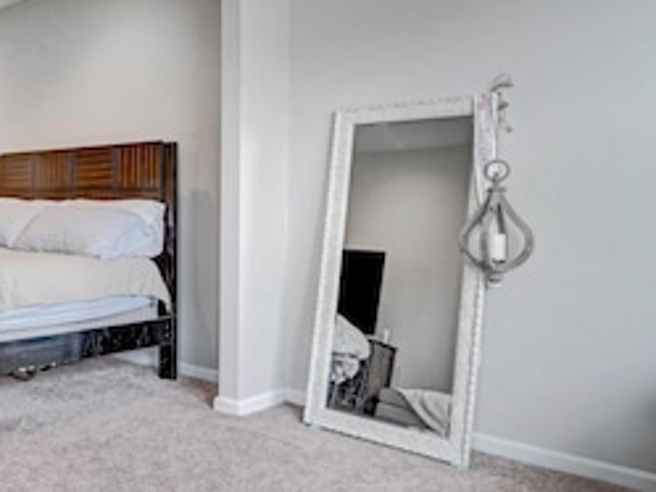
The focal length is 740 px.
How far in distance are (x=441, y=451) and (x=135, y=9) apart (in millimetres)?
3218

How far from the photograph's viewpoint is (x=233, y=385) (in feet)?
12.4

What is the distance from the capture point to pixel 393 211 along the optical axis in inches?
145

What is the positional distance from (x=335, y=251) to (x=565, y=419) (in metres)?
1.20

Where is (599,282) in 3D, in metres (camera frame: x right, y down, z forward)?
(0.99, 0.15, 3.24)

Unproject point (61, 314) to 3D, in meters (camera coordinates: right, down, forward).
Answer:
(-1.39, 0.36, 3.66)

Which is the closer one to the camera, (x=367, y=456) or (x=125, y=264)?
(x=367, y=456)

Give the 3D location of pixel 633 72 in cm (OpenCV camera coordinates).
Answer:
(108, -65, 316)

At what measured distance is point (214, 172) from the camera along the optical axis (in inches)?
171

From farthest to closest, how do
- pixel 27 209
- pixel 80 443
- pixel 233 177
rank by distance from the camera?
pixel 27 209
pixel 233 177
pixel 80 443

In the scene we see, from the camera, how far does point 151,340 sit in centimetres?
421

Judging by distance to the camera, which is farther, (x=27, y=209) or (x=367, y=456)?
(x=27, y=209)

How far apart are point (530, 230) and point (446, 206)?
374 mm

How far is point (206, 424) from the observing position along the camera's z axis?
3.54m

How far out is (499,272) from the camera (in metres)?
3.37

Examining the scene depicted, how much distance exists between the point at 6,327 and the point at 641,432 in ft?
8.89

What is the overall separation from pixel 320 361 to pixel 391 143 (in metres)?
1.10

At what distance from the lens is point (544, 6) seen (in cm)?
331

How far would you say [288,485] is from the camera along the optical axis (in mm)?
2882

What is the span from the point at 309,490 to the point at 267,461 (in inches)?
12.7

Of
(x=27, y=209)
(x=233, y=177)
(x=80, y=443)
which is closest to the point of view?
(x=80, y=443)

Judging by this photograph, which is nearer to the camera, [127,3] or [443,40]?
[443,40]

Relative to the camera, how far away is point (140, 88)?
15.2ft
